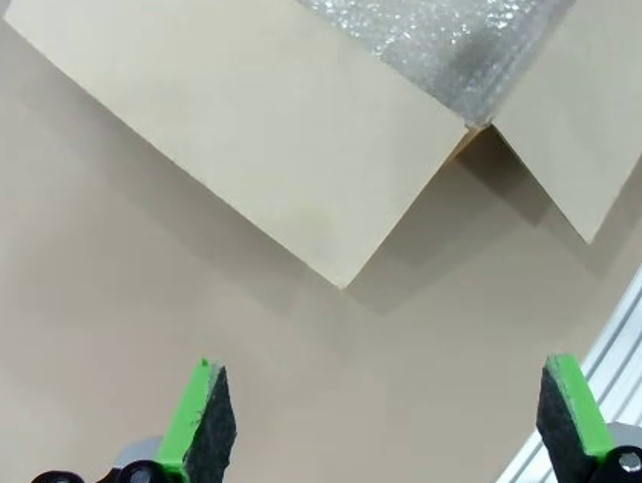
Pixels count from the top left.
(1) Find the distance between the point at x=81, y=408 and the tabletop @ x=55, y=302. Measure in m. Format: JSON
Solution: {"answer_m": 0.082}
(2) What distance separates the point at x=498, y=462 from the point at x=371, y=204? Measure in m. Format: JSON
Solution: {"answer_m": 0.223}
(3) Give me the range from the camera to the point at x=81, y=408. Measure in m. Format: JSON
Solution: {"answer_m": 0.383}
(4) Which of the point at x=371, y=204 and the point at x=533, y=325 is at the front, depth-wise? Format: JSON
Solution: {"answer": "point at x=371, y=204"}
(5) Depth to the point at x=498, y=462, please. Measure in m. Format: JSON
Solution: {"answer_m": 0.384}
